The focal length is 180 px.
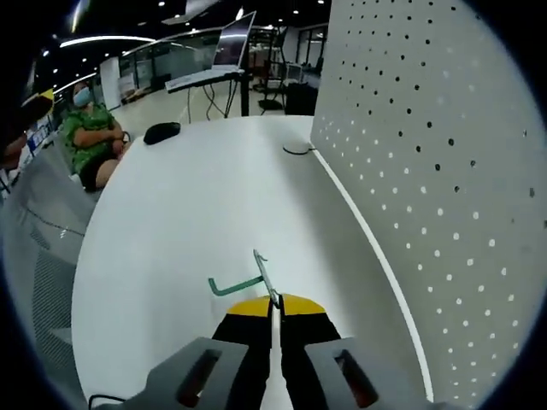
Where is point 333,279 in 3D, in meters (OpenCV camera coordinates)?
(0.059, 0.071, 0.172)

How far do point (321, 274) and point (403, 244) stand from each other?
0.307 ft

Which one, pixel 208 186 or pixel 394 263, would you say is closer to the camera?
pixel 394 263

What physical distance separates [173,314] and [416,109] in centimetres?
29.3

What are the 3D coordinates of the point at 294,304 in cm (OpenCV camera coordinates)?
(1.0, 5.1, 8.9)

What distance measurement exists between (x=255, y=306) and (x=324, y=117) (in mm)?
291

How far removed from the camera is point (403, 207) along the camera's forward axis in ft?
0.485

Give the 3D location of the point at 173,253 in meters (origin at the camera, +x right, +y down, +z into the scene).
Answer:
(-0.115, 0.047, 0.176)

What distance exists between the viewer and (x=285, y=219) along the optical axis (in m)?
0.219

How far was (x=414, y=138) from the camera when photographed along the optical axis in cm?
11.7

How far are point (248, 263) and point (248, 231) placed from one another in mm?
39

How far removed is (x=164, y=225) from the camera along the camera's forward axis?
0.199 m

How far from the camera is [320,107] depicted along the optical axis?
27.2cm

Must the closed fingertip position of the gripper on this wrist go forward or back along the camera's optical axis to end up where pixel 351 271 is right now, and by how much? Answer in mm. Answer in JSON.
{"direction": "forward", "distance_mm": 51}

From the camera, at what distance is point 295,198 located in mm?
245

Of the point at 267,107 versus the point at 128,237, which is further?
the point at 267,107

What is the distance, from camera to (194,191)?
9.46 inches

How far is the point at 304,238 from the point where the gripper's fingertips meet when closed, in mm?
82

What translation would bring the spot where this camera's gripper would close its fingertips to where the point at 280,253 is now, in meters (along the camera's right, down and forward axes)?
(-0.007, -0.011, 0.062)

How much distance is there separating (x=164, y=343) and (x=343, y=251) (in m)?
0.215

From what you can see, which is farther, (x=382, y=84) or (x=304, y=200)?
(x=304, y=200)

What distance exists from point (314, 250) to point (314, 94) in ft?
7.960

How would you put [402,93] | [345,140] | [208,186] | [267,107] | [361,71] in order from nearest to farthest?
1. [402,93]
2. [361,71]
3. [345,140]
4. [208,186]
5. [267,107]

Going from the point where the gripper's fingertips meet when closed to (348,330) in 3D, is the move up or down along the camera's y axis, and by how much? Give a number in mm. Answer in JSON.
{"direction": "down", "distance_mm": 59}

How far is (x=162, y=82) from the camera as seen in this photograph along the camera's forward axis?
3927 millimetres

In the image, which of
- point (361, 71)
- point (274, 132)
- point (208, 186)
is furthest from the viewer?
point (274, 132)

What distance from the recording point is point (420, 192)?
125 mm
